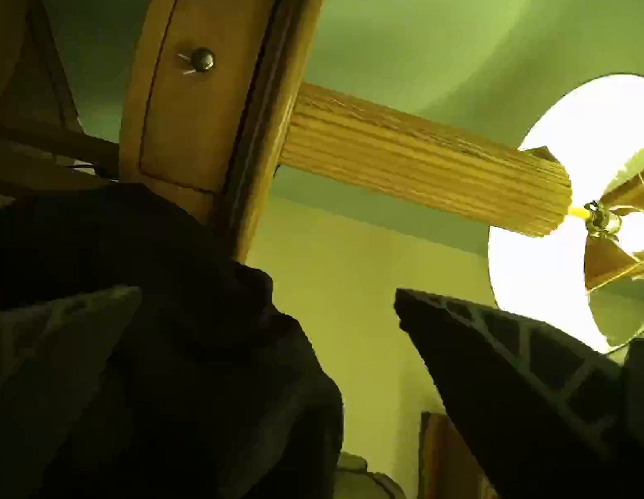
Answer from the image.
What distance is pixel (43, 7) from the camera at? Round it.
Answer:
30 inches.
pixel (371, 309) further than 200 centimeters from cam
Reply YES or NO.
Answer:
NO.
